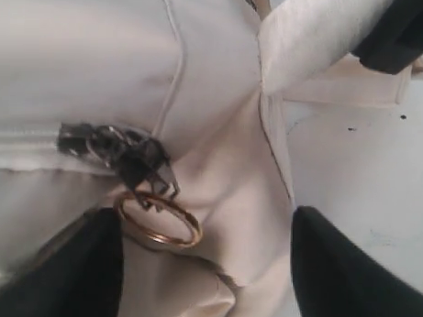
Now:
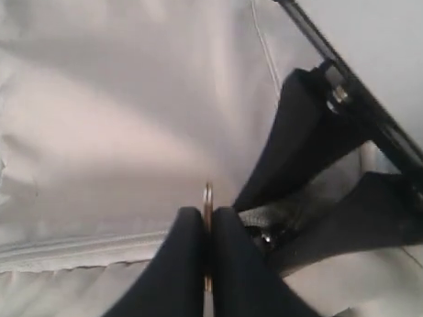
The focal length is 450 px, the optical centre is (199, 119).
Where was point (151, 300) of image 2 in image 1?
on the gripper
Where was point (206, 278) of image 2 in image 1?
on the gripper
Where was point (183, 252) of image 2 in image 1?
on the gripper
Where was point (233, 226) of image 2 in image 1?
on the gripper
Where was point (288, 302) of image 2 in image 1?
on the gripper
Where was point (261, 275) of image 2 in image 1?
on the gripper
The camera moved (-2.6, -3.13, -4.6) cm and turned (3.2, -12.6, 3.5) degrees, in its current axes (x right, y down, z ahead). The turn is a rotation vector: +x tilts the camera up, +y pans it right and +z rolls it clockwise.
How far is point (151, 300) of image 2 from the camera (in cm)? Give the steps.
Match in image 1: it moves with the camera, so can't triangulate
Depth ≈ 7.4 cm
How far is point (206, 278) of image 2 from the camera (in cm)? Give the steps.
Match in image 1: it moves with the camera, so can't triangulate
Depth ≈ 10.1 cm
